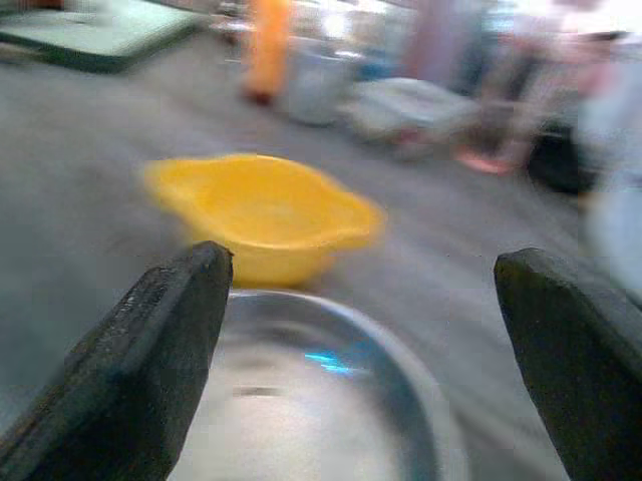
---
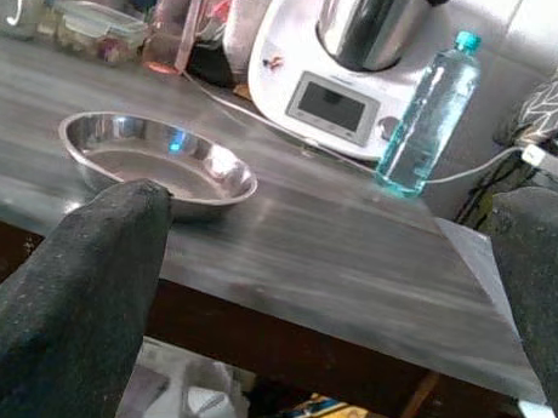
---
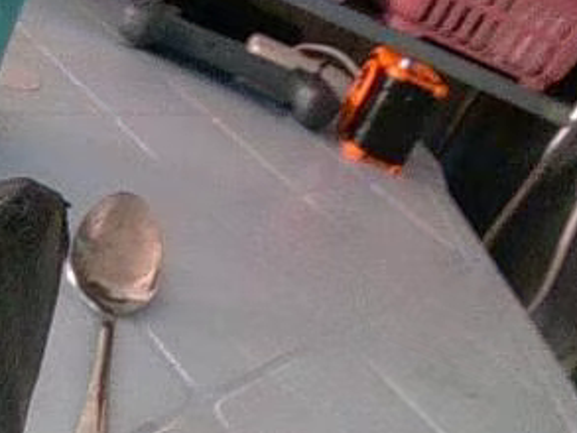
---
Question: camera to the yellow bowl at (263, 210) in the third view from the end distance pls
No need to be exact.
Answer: 0.30 m, roughly.

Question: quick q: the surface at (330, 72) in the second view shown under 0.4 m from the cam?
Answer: No

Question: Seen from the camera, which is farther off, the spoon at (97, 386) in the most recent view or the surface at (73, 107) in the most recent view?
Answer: The surface at (73, 107) in the most recent view, I'd say.

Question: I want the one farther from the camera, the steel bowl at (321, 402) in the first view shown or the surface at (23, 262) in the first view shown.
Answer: The surface at (23, 262) in the first view shown is further.

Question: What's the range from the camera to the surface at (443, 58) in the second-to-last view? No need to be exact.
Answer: About 0.63 m.

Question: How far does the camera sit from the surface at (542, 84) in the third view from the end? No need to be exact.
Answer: It's roughly 0.46 m from the lens.

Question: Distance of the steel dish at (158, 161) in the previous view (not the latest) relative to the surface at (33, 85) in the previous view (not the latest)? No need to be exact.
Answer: Around 0.19 m.

